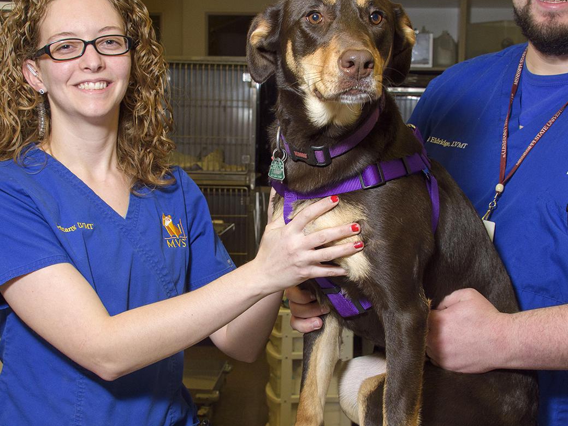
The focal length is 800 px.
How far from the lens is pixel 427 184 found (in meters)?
1.39

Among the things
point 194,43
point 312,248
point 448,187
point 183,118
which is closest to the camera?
point 312,248

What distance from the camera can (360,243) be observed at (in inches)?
49.8

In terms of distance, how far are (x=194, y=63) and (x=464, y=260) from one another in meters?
4.53

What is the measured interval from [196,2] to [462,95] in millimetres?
6257

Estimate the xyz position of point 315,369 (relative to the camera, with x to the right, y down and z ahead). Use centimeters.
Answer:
(6, 29, 150)

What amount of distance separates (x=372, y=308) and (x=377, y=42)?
49 centimetres

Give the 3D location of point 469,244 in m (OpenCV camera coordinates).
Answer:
(0.33, 0.06, 1.42)

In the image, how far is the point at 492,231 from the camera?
1.52 meters

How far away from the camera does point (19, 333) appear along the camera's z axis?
147 centimetres

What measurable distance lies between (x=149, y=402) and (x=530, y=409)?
0.70 metres

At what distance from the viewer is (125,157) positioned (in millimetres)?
1624

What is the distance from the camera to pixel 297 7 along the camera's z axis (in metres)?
1.46

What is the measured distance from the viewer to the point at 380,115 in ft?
4.50

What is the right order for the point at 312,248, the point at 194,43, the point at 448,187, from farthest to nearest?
1. the point at 194,43
2. the point at 448,187
3. the point at 312,248

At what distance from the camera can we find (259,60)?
1.53m

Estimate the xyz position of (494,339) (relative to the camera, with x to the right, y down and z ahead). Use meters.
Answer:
(0.35, 0.21, 1.30)

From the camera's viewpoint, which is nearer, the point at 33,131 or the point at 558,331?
the point at 558,331

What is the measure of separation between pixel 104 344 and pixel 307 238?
1.24ft

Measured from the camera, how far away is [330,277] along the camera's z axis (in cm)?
135

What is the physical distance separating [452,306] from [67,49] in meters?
0.82

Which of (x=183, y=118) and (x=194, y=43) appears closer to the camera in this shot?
(x=183, y=118)

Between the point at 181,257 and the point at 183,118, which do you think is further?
the point at 183,118
